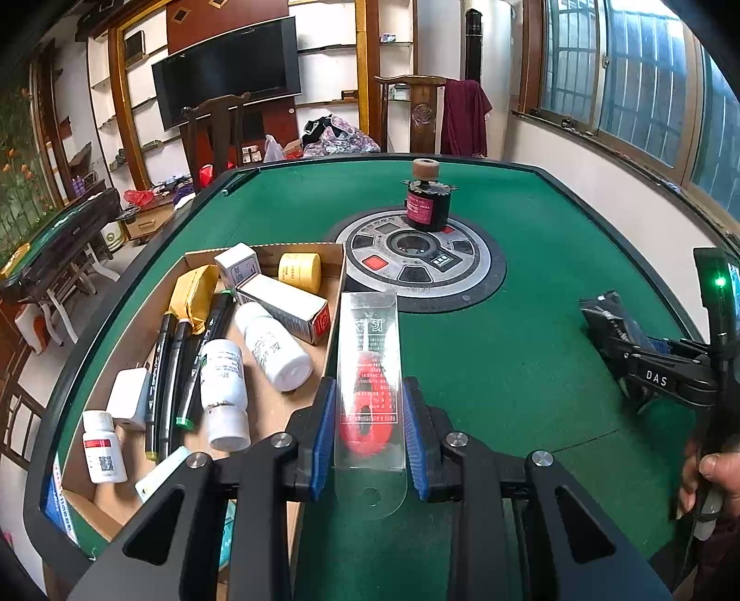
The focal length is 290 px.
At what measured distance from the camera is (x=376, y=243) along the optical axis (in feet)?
1.132

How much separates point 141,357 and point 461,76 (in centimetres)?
220.0

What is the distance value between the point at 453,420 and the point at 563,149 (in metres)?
1.778

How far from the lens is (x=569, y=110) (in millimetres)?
1159

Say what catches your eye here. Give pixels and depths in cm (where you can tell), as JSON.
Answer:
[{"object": "white charger", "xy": [128, 398]}, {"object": "yellow roll", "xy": [299, 272], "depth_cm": 25.0}, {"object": "round control panel", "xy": [419, 259], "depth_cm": 31.9}, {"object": "packet", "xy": [611, 319], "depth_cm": 19.9}]

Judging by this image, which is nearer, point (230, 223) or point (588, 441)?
point (588, 441)

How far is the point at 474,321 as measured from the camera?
25.4cm

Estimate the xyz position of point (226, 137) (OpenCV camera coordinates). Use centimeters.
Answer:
(-57.9, -70.6, 89.4)

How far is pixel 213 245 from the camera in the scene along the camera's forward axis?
1.217 feet

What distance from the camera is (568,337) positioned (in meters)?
0.235

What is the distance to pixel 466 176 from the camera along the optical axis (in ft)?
1.784

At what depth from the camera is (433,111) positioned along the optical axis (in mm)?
1046

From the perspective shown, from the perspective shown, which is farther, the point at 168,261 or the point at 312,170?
the point at 312,170

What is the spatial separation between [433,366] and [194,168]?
105.3 centimetres

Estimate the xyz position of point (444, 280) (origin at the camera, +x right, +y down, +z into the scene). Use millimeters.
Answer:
(80, -33, 294)

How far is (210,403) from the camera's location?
157 millimetres

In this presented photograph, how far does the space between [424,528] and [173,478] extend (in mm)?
148

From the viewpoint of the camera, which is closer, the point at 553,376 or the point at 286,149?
the point at 553,376
